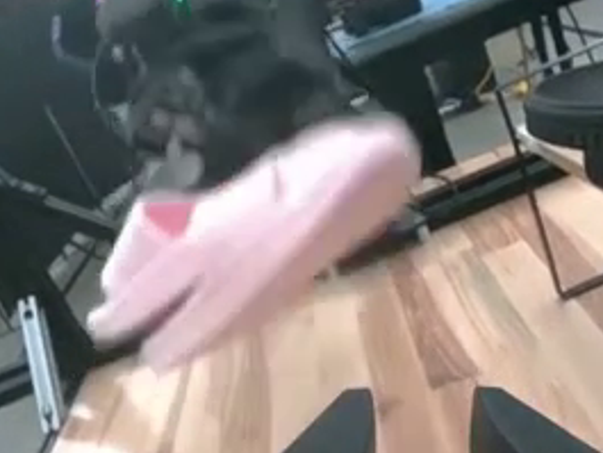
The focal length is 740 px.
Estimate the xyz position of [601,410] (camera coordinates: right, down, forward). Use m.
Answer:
(0.188, 0.115, 0.443)

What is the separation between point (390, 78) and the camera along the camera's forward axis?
3.801 feet

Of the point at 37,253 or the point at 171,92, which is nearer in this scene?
the point at 171,92

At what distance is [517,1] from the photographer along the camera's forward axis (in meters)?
1.158

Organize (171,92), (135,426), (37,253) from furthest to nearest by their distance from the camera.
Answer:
(37,253) > (135,426) > (171,92)

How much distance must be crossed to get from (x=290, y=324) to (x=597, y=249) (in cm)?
30.2

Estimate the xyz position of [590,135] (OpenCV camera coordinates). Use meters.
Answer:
(0.115, -0.036, 0.289)

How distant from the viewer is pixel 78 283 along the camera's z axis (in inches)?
32.79

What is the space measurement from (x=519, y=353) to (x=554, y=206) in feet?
0.814

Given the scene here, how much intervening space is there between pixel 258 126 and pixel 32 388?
0.493 m

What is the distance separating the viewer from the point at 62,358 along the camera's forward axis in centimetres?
82.4

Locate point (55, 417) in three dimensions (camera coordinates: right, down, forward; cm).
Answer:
(-24.7, 19.4, 74.9)

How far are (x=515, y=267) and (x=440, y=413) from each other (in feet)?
0.642

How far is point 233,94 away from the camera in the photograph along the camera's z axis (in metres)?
0.503

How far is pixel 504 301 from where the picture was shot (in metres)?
0.607

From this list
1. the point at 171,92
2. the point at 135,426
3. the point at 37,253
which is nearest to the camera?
the point at 171,92

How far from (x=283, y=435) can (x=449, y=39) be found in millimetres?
786

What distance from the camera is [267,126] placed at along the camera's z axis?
1.665ft

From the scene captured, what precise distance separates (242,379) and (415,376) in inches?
7.23

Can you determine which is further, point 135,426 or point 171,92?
point 135,426

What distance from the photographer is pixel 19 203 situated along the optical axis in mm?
785

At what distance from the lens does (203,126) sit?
49.9 centimetres
